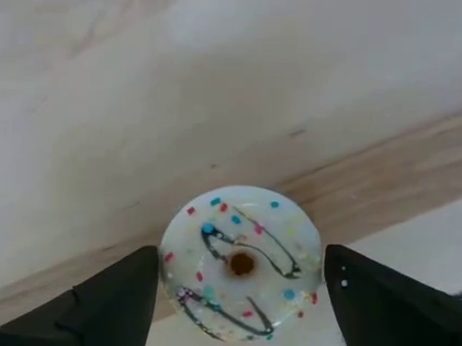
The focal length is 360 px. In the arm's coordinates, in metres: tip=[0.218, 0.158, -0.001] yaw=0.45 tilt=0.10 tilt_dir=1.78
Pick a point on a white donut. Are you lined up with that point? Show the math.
White donut: pixel (240, 264)
Going straight down, the gripper lands at: (244, 263)
Error right in the picture: about -0.002 m
Error up in the picture: about 0.003 m
Picture right, in the arm's axes = (cos(yaw), sin(yaw)) = (cos(0.45), sin(0.45)) = (0.900, 0.435)
Picture up, in the arm's axes = (-sin(yaw), cos(yaw)) = (-0.435, 0.900)
Move = error right * picture right + error up * picture up = -0.002 * (0.900, 0.435) + 0.003 * (-0.435, 0.900) = (-0.003, 0.002) m
New position = tip + move = (0.218, 0.158) + (-0.003, 0.002) = (0.215, 0.160) m
Distance to move = sqrt((-0.003)^2 + 0.002^2) = 0.004 m
Lined up (within 0.02 m)? 0.004 < 0.02, so yes
